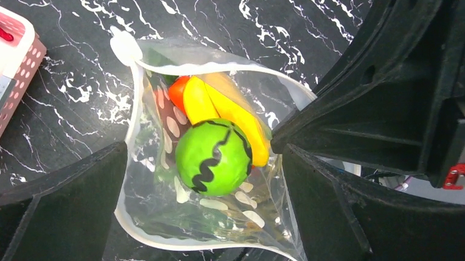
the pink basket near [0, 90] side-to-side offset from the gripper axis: 22 centimetres left
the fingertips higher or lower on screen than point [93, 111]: lower
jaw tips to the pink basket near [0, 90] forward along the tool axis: 11 centimetres
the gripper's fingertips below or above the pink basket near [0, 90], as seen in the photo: below
